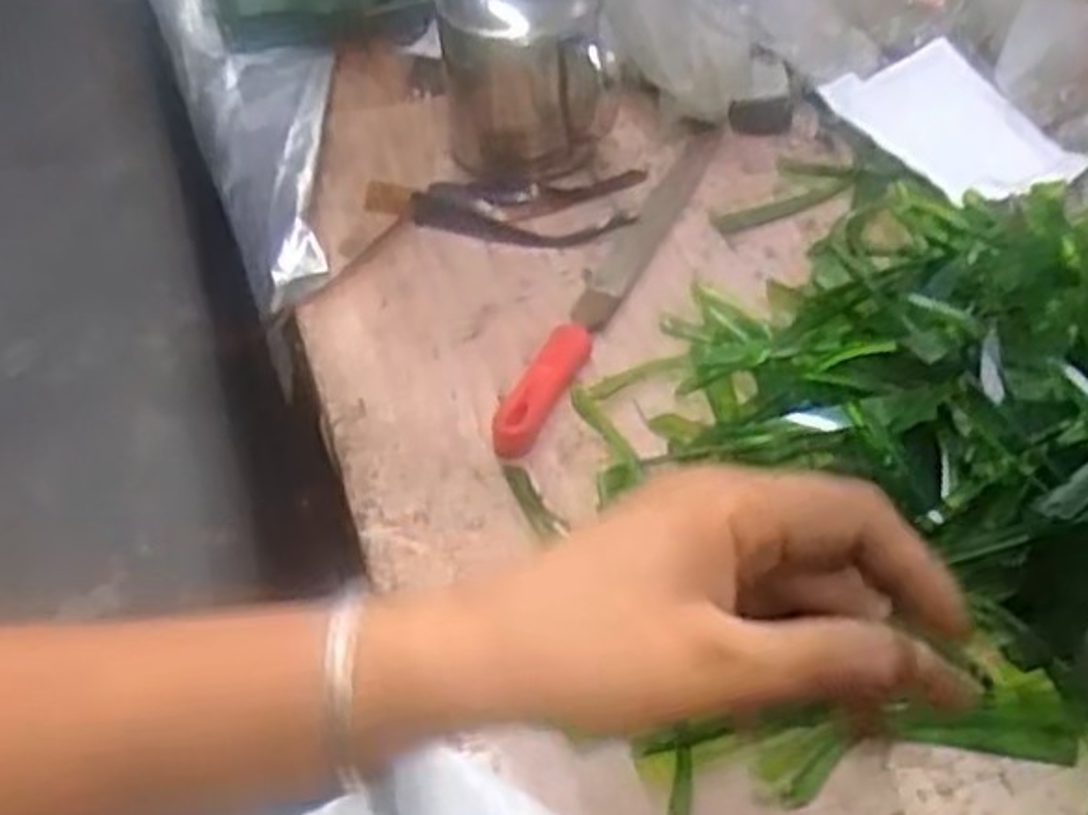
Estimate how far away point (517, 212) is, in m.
0.675
